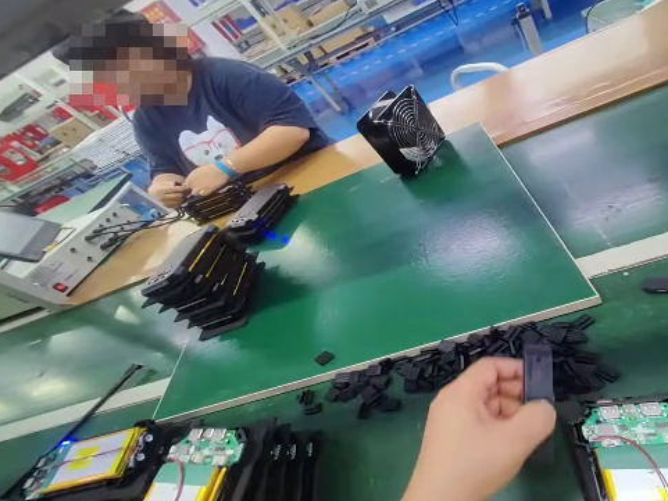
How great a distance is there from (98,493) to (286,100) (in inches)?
43.54

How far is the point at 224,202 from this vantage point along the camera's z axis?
1215 mm

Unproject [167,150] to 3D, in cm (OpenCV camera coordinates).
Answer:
(-47.7, -40.2, 146.1)

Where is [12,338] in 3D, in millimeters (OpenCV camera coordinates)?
(-942, 356, 1563)

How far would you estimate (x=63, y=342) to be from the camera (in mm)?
1372

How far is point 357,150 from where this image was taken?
1.401 m

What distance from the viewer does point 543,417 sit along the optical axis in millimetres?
250

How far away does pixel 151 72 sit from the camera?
1.381 metres

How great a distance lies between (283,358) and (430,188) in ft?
1.569

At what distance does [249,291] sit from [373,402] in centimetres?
39.2

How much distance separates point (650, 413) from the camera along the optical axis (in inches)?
10.60

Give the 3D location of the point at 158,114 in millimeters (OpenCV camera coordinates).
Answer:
(-480, -522, 1407)

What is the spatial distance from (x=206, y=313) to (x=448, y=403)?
1.697 feet

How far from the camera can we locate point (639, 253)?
41.0 cm

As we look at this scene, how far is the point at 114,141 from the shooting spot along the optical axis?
4.155m

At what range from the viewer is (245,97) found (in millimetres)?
1230
